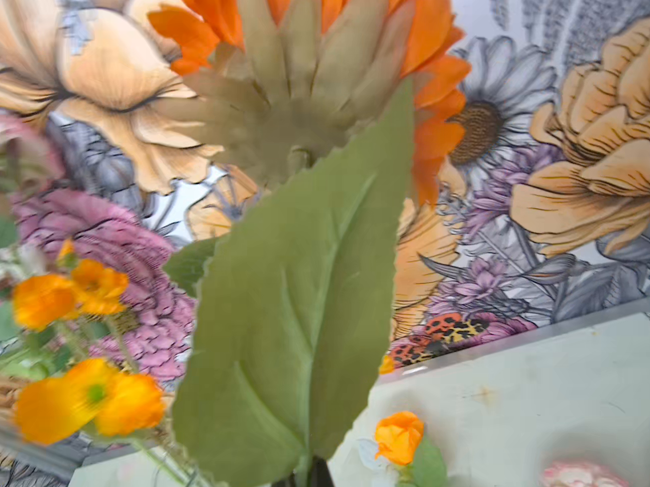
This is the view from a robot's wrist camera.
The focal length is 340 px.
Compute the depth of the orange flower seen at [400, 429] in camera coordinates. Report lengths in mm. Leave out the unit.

429

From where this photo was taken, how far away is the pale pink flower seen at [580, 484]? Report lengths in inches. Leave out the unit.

12.4

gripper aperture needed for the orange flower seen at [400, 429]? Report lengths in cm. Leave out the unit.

5.4

